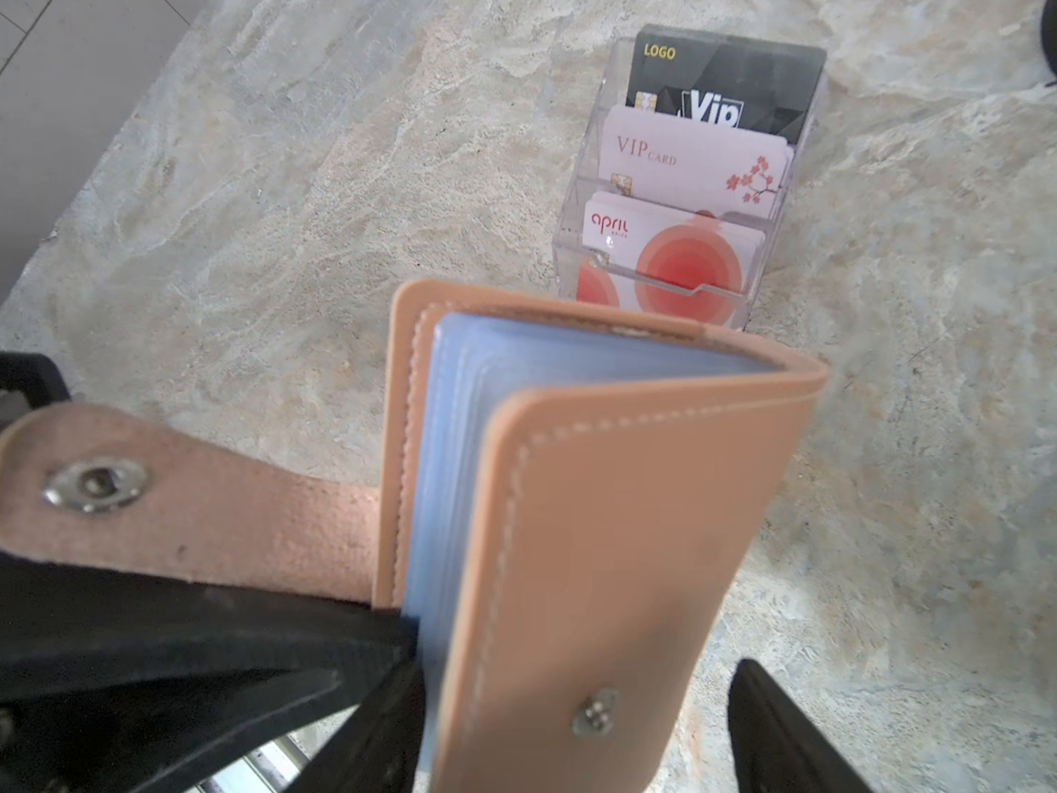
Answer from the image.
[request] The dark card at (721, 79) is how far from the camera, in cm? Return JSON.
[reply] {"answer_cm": 22.5}
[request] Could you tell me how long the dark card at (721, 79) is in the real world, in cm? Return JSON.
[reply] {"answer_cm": 8.7}
